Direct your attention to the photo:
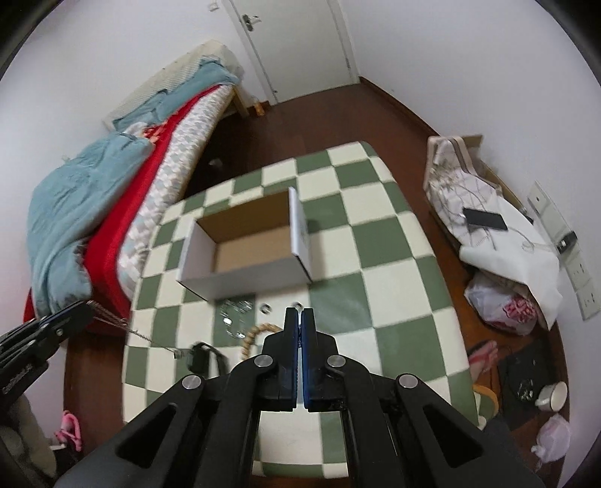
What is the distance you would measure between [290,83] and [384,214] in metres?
2.101

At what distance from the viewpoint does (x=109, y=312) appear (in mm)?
514

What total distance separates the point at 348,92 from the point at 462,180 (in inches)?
63.47

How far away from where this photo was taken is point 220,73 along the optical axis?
4.398ft

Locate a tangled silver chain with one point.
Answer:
[233, 314]

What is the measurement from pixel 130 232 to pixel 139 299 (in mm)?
232

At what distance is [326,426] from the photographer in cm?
20.1

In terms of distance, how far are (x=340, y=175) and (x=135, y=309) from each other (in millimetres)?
487

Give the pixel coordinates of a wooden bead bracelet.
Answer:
(250, 340)

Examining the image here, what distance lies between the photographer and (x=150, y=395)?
0.269m

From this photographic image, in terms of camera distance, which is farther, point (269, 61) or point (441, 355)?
point (269, 61)

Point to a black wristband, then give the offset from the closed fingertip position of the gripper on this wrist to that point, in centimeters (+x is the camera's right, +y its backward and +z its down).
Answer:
(199,357), offset (-13.6, -14.3, 10.2)

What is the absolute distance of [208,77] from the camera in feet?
4.376

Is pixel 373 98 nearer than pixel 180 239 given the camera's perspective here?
No

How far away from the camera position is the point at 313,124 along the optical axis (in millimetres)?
1425

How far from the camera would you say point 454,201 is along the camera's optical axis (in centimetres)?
55.5

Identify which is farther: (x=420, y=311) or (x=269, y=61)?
(x=269, y=61)

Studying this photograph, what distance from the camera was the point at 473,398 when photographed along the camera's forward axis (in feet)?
0.535

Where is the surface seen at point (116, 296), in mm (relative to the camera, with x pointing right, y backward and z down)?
(-475, -458, 108)

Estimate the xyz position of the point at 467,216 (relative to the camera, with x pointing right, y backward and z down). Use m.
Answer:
(0.465, -0.510, -0.106)
